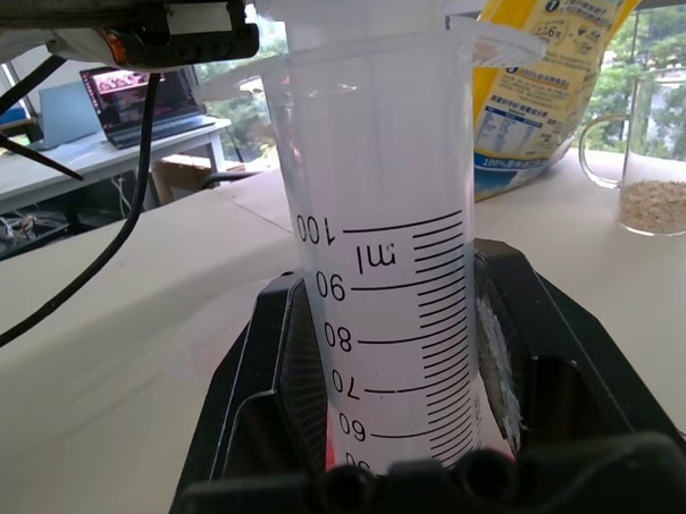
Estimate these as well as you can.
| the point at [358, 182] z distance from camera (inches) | 3 |
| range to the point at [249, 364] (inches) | 3 |
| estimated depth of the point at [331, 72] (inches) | 3 |
